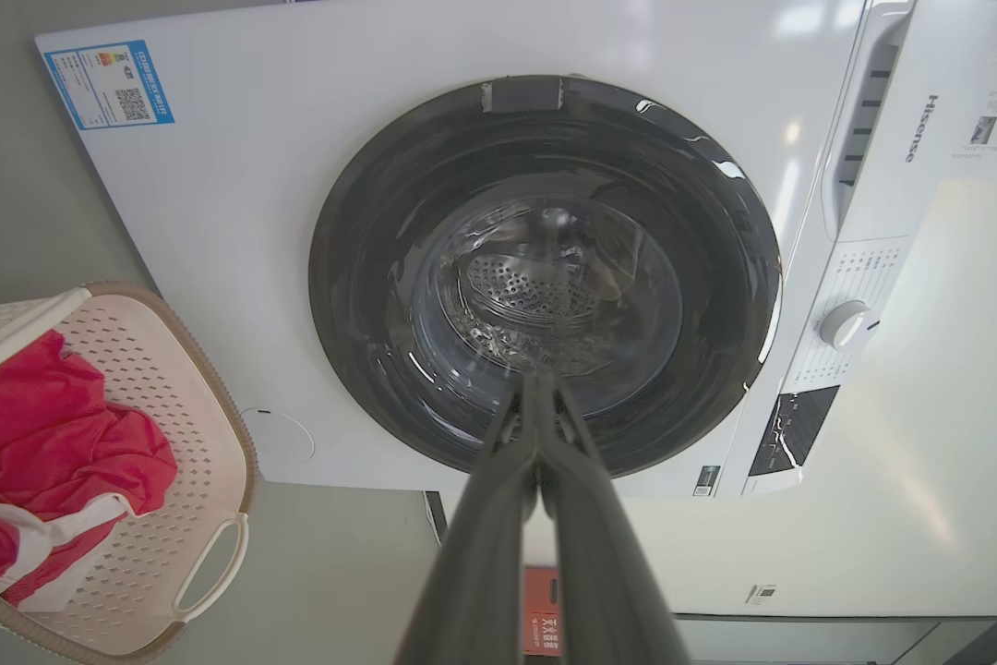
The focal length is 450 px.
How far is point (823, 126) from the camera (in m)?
0.381
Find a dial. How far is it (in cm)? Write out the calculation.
Position in the image: (846, 324)
Edge pixels: (831, 346), (865, 303)
Apparent size = √((865 - 831)² + (346 - 303)²) = 55 px
Physical size ≈ 5.6 cm
Distance = focal length × physical size / apparent size = 450 × 5.6 / 55 = 45.8 cm
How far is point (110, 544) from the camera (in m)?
0.435
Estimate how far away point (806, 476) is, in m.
0.684
